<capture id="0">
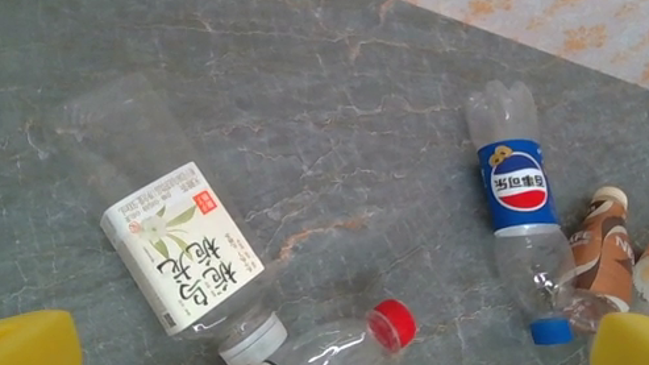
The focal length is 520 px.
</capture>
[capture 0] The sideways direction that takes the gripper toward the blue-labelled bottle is right.
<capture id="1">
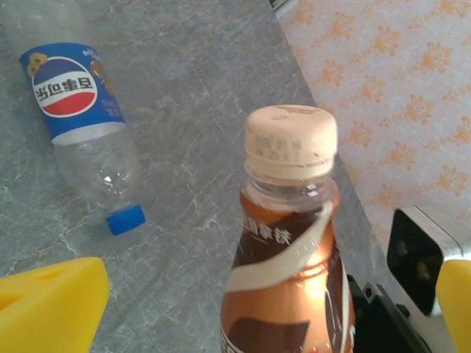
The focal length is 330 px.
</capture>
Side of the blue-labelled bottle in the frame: left.
